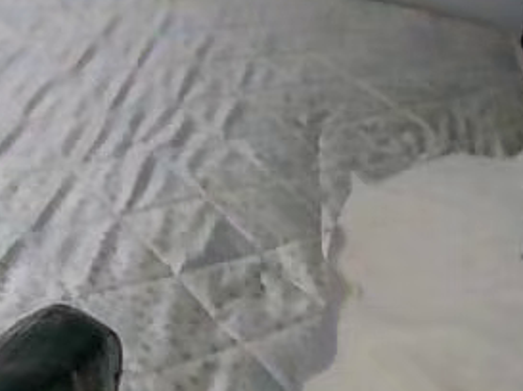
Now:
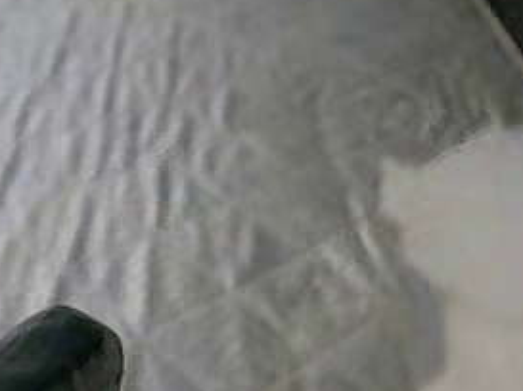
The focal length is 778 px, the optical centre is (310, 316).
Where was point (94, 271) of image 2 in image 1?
[52, 238]
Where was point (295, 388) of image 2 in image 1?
[209, 368]
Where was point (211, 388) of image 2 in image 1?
[125, 355]
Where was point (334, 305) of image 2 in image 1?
[274, 302]
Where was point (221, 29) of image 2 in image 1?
[249, 48]
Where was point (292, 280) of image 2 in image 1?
[239, 274]
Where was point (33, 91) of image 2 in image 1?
[53, 79]
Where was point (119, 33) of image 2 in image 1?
[151, 40]
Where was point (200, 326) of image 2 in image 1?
[134, 300]
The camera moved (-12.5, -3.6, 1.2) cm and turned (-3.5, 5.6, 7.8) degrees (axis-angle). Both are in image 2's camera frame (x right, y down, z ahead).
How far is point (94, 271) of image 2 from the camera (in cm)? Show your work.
Same point in image 1: (52, 238)
Lens distortion: small
Without the rotation = (52, 238) rotated by (3.5, -5.6, -7.8) degrees = (-49, 229)
Parallax in x = -49 - 94 = -143 px
Pixels from centre = -49 - 310 = -359 px
Depth = (focal length * move right - pixels from centre * move ahead) / parallax = (778 * (-12.5) - (-359) * 1.2) / (-143) = (-9725 - (-430.8)) / (-143) = -9294.2 / (-143) = 65.0 cm
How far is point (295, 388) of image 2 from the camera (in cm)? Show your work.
Same point in image 1: (209, 368)
Lens distortion: small
Without the rotation = (209, 368) rotated by (3.5, -5.6, -7.8) degrees = (136, 340)
Parallax in x = 136 - 295 = -159 px
Pixels from centre = 136 - 310 = -174 px
Depth = (focal length * move right - pixels from centre * move ahead) / parallax = (778 * (-12.5) - (-174) * 1.2) / (-159) = (-9725 - (-208.8)) / (-159) = -9516.2 / (-159) = 59.9 cm
